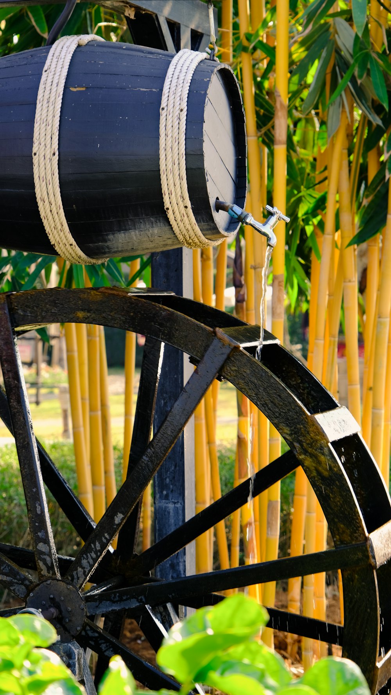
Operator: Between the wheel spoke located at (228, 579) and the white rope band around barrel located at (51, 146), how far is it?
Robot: approx. 1.18 metres
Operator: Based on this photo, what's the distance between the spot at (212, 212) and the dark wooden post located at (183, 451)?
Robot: approx. 0.94 metres
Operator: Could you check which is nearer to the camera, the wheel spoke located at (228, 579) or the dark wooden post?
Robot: the wheel spoke
